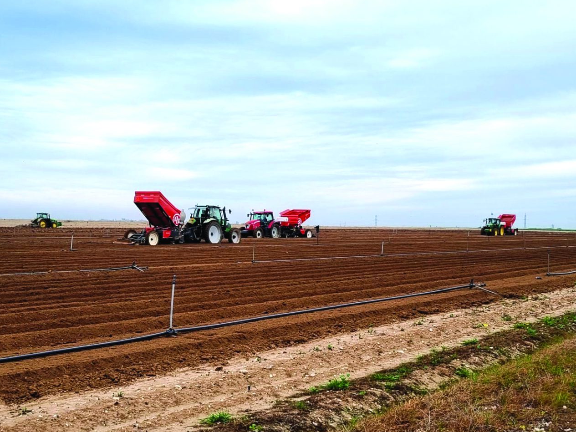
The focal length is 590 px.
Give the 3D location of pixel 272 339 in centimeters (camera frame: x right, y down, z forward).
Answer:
(-29, 228, 1081)

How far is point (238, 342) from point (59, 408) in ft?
12.9

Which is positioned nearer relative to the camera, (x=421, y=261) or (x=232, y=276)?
(x=232, y=276)

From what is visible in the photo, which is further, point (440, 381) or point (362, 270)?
point (362, 270)

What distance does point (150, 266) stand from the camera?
68.5 feet

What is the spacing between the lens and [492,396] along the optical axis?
7584 millimetres

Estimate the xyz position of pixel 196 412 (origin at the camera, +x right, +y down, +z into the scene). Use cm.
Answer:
(-110, 238, 706)

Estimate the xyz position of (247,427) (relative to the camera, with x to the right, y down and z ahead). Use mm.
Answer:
(-457, 2356, 6514)

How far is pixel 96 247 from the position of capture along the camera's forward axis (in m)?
29.7

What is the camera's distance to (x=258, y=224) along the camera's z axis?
44472mm

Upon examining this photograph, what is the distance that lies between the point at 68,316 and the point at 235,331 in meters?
3.42

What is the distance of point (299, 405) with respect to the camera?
7369 mm

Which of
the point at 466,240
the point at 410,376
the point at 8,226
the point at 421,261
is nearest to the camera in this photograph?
the point at 410,376

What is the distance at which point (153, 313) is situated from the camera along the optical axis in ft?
40.7

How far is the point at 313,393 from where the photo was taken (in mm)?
7903

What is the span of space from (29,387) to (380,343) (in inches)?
240

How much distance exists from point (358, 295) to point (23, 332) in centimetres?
857

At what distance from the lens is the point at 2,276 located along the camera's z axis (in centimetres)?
1682

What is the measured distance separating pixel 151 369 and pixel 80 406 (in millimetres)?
1667

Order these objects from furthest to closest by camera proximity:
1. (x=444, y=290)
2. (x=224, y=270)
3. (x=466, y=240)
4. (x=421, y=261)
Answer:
1. (x=466, y=240)
2. (x=421, y=261)
3. (x=224, y=270)
4. (x=444, y=290)

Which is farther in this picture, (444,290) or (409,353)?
(444,290)

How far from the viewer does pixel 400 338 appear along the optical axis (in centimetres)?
1144

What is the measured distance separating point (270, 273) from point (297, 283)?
8.76 feet
